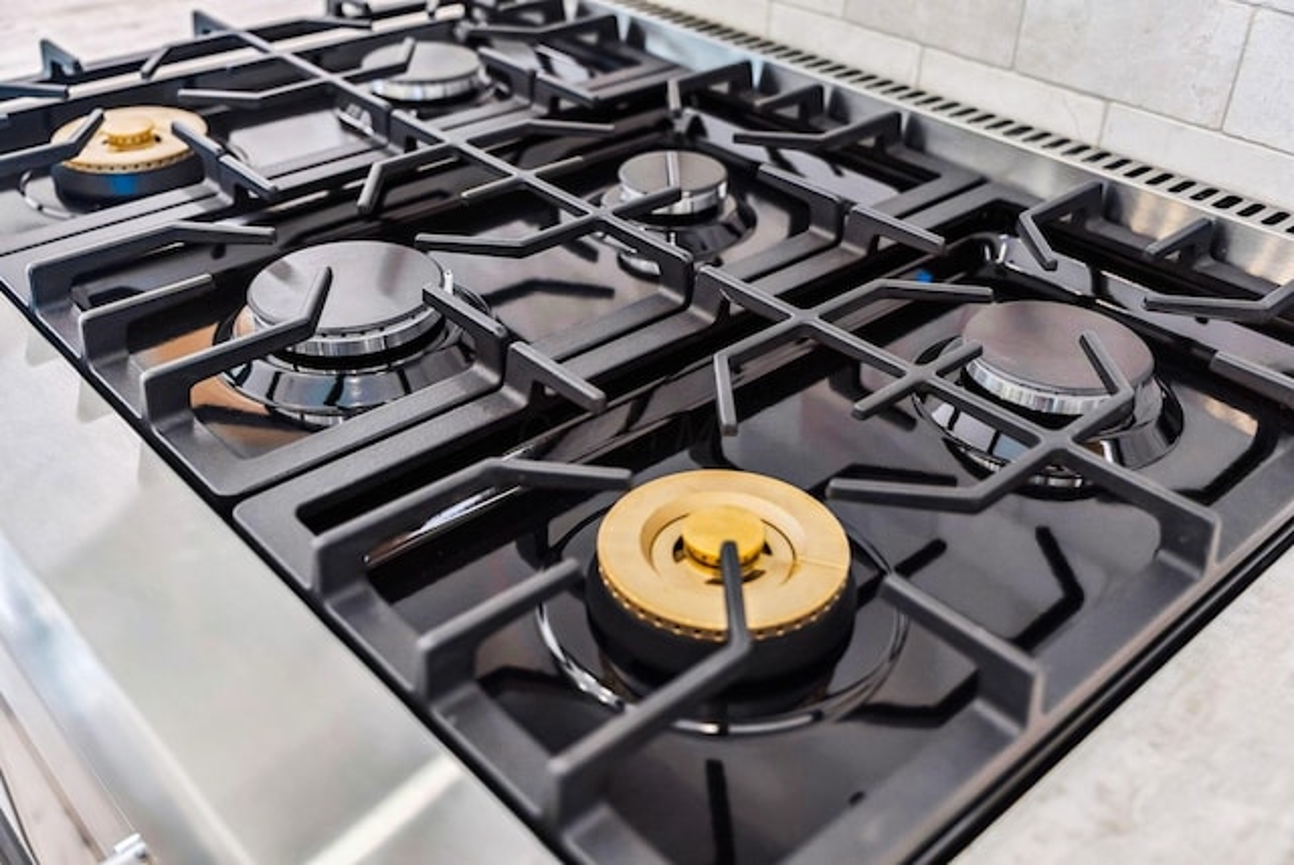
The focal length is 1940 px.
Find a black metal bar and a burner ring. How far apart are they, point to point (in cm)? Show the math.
Black metal bar: at (435, 500), depth: about 87.7 cm
Burner ring: at (690, 542), depth: about 87.1 cm
Gap in the image plane: about 11.6 cm
Depth gap = 87.7 - 87.1 = 0.6 cm
Straight-line distance = sqrt(gap in the image plane^2 + depth gap^2) = sqrt(11.6^2 + 0.6^2) = 11.6 cm
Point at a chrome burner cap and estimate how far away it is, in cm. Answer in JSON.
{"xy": [352, 298], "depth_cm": 105.9}
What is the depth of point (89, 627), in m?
0.869
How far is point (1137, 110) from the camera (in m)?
1.208
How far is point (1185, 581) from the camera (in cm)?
87.3
